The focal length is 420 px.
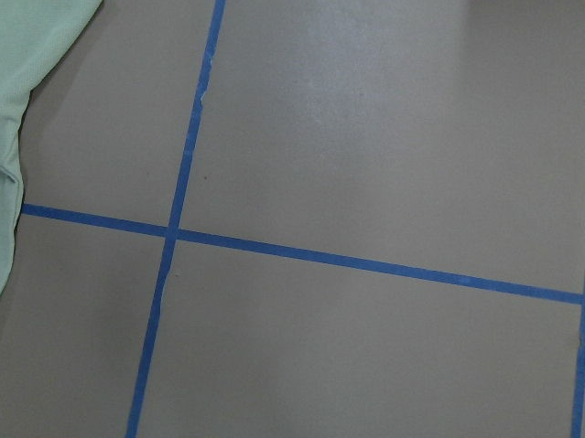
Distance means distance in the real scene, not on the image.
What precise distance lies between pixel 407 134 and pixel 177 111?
22.7 centimetres

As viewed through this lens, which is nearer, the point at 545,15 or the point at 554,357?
the point at 554,357

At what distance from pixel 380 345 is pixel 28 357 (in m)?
0.321

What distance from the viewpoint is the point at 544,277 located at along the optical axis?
0.407 m

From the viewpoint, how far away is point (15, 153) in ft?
1.304

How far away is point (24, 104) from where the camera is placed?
1.333 ft

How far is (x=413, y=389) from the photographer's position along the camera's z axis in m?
0.393

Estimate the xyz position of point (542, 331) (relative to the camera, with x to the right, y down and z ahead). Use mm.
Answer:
(238, 107, 402)

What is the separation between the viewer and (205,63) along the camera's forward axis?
0.418 m

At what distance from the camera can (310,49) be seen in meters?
0.423

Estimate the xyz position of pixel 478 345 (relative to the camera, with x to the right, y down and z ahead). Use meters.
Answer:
(0.175, 0.119, 0.399)

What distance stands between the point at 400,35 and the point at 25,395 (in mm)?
494

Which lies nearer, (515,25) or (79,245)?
(79,245)

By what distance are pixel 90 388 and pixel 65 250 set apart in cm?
12.8

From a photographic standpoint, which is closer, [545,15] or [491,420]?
[491,420]

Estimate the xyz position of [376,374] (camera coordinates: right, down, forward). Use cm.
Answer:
(7.8, 14.4, 39.3)

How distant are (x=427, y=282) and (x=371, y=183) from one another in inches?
4.28

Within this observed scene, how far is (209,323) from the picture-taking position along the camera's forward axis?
1.287ft

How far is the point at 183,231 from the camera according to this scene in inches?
15.76

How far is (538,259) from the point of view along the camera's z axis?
409 mm

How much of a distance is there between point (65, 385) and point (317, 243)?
0.262m
